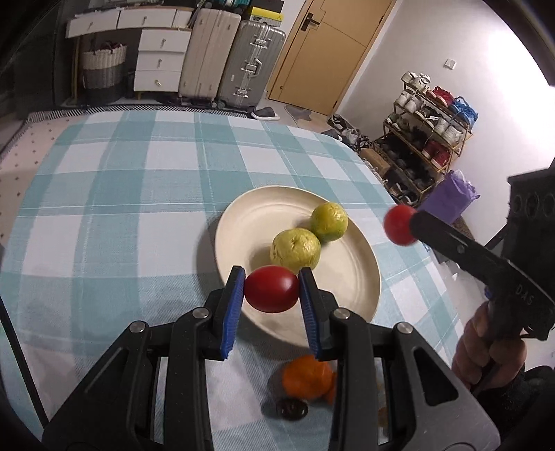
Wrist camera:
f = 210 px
The camera is separated from the surface at <148, 260> by 0.204 m.
The camera is separated from the surface at <408, 61> by 1.597 m.
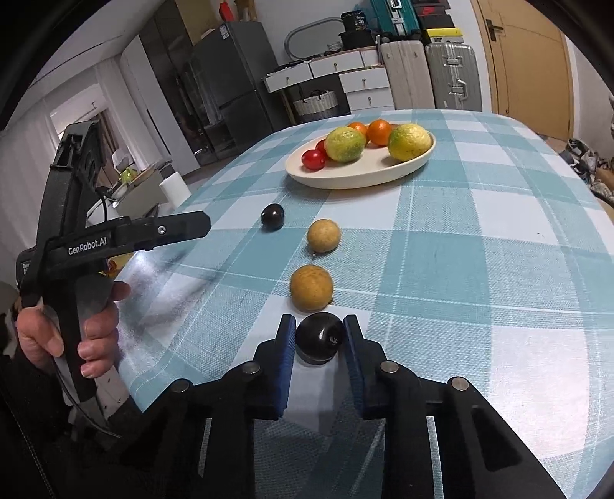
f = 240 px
The camera is separated from the surface at <227, 417> by 0.053 m.
The camera is separated from the surface at <226, 287> by 0.196 m.
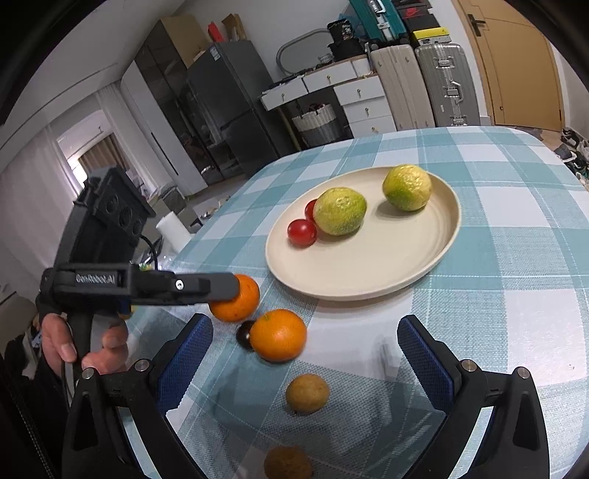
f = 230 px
The camera is separated from the surface at <168, 112> by 2.071 m.
The camera is separated from the surface at <475, 213> by 0.182 m.
